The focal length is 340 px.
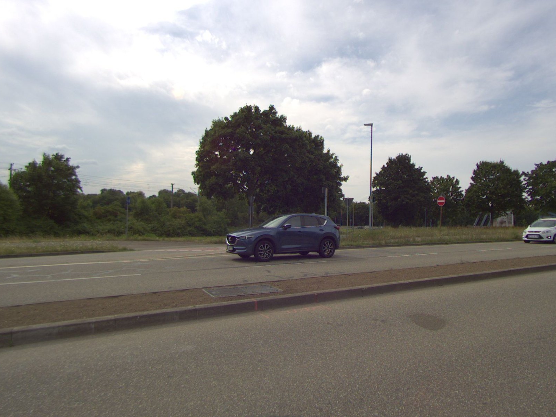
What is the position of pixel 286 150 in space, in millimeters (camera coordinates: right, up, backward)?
(679, 4402, -27076)

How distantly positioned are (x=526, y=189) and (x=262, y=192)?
58955mm

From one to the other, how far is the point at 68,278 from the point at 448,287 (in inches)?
343

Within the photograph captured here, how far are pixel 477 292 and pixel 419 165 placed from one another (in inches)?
2581

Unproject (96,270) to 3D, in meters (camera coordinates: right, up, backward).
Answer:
(-5.18, -1.69, -9.82)

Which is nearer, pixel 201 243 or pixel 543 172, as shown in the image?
pixel 201 243

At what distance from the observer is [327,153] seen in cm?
4299

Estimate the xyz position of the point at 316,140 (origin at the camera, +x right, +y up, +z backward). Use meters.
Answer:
(4.47, 7.65, -39.94)

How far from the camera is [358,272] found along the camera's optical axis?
780 centimetres

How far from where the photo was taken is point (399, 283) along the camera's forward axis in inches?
264

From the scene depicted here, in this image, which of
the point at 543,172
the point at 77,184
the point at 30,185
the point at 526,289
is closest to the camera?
the point at 526,289

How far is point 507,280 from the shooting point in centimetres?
766

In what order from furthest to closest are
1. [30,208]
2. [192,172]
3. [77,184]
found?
[77,184], [30,208], [192,172]

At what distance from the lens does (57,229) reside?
153ft

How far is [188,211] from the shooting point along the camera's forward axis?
74.4m

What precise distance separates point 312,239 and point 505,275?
6.23 meters

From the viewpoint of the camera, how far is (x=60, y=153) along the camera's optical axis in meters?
51.6

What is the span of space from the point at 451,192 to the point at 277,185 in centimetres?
5947

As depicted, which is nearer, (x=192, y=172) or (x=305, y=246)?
(x=305, y=246)

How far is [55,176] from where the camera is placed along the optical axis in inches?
1858

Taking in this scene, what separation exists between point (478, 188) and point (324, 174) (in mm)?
45263

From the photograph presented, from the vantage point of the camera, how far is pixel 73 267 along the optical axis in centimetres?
1035
